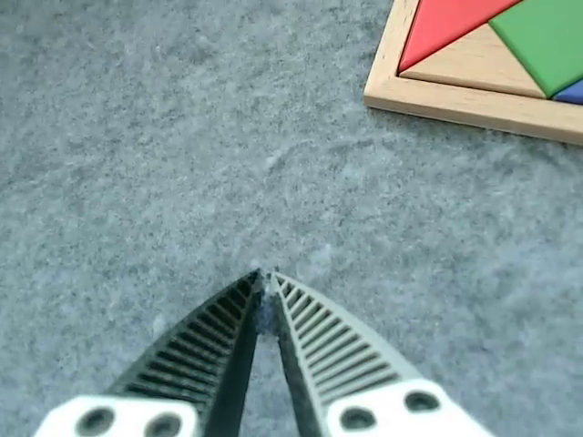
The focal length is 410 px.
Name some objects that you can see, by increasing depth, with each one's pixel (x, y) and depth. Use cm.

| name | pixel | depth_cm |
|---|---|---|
| blue puzzle block | [573, 94] | 13.4 |
| green puzzle block | [546, 36] | 14.1 |
| wooden tangram puzzle | [508, 66] | 14.2 |
| natural wood triangle block | [480, 59] | 14.5 |
| red triangle block | [436, 24] | 15.3 |

